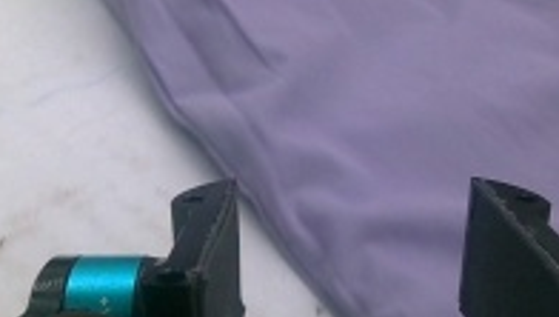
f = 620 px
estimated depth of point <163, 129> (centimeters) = 19
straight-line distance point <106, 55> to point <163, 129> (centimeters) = 4
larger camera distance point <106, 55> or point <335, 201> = point <106, 55>
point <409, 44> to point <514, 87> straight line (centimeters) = 4
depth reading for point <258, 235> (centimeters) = 17
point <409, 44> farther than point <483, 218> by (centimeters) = 15
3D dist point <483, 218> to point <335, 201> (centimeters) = 8
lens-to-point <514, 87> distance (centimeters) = 24
